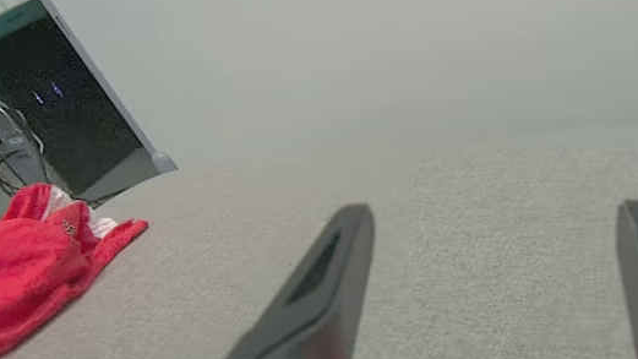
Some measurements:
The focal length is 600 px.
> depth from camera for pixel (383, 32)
74.8 centimetres
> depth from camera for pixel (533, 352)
23.6 centimetres
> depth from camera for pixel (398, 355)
27.4 centimetres
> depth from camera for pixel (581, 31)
59.6 centimetres
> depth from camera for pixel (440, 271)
31.0 centimetres
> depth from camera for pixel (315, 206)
44.9 centimetres
